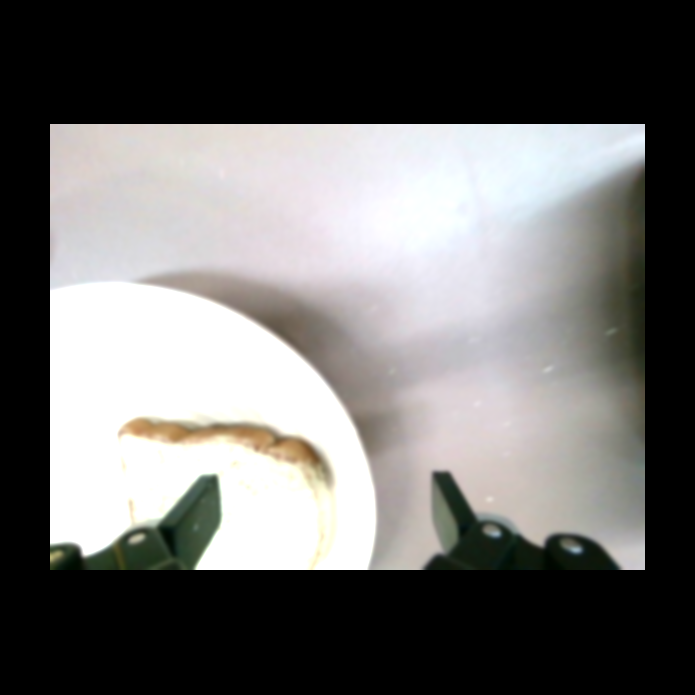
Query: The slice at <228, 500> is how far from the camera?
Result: 0.25 meters
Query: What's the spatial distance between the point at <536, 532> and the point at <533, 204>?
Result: 0.25 meters
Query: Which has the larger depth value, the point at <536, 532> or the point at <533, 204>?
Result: the point at <536, 532>
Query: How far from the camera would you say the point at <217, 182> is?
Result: 0.23 meters
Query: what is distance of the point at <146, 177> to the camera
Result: 0.23 meters
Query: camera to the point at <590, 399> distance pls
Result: 0.26 meters
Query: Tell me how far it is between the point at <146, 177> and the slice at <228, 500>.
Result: 0.22 meters
